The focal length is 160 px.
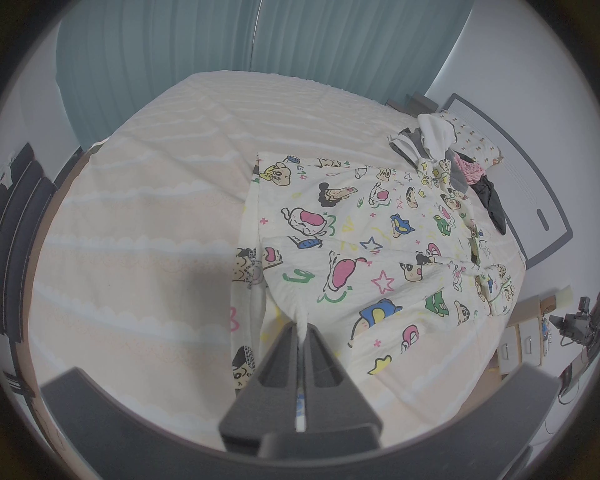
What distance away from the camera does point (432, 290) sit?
130 millimetres

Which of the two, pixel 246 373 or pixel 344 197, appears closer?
pixel 246 373

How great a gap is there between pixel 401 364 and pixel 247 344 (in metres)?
0.151

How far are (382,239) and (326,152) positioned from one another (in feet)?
0.634

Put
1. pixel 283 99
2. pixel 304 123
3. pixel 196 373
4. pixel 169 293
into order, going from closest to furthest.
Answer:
pixel 196 373 → pixel 169 293 → pixel 304 123 → pixel 283 99

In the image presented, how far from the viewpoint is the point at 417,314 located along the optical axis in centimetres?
12.5

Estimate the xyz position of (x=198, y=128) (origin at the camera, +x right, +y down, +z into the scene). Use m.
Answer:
(-0.194, -0.213, 0.241)

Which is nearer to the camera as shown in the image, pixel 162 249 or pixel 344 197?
pixel 162 249

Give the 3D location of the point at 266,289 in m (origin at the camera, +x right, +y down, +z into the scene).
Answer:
(-0.027, 0.040, 0.125)

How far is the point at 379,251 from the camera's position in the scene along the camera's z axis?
5.90 inches

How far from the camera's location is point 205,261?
13.7 centimetres

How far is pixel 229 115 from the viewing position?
0.282 metres

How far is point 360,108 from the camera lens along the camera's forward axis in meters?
0.587

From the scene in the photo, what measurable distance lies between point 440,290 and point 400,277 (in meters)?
0.058

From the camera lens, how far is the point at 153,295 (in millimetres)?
110

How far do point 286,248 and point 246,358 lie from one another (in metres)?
0.092

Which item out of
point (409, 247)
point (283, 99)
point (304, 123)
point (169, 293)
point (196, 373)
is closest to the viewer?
point (196, 373)

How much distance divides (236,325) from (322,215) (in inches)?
5.45

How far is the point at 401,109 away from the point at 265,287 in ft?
6.142

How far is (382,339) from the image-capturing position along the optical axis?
107 mm

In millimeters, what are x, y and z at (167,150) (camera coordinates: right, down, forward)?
(-218, -147, 198)

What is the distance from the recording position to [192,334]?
0.345 feet
